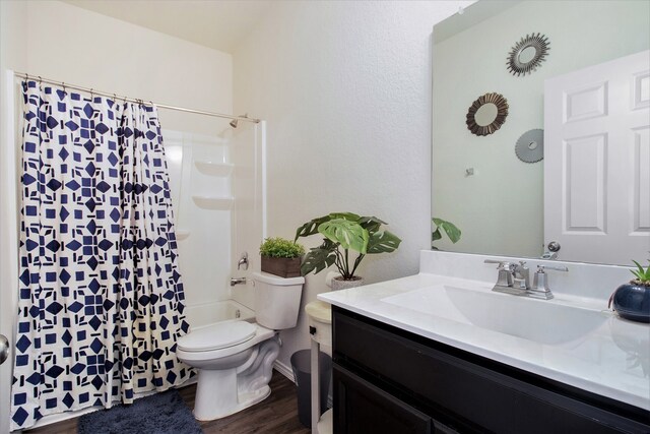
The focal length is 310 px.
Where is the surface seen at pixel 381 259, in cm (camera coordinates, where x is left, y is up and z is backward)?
(-28, -21, -155)

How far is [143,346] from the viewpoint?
1.98m

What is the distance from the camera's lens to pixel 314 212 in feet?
6.55

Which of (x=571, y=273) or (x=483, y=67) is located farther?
(x=483, y=67)

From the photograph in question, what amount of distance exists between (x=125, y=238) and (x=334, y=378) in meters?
1.66

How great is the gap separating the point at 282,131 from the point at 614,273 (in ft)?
6.57

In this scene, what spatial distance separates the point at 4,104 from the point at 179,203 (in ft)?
4.28

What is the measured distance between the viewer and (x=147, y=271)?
6.63 ft

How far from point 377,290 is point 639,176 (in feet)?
2.67

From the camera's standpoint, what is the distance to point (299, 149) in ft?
7.02

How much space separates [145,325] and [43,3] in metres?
2.45

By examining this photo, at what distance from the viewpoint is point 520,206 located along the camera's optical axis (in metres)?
1.09

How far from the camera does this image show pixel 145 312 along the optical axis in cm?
199

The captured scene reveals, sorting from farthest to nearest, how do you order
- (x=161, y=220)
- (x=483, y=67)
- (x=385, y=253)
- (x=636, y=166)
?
1. (x=161, y=220)
2. (x=385, y=253)
3. (x=483, y=67)
4. (x=636, y=166)

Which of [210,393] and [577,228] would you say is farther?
[210,393]

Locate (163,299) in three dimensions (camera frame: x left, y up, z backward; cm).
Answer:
(109, -55, -207)

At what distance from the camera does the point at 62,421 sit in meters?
1.75

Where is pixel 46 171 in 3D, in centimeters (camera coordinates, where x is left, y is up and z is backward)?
(161, 26, -178)

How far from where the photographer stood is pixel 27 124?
1.73 metres

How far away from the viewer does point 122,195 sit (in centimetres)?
201

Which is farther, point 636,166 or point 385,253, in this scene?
point 385,253

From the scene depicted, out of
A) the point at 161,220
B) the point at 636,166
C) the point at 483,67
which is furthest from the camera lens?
the point at 161,220

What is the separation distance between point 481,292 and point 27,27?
3303 millimetres
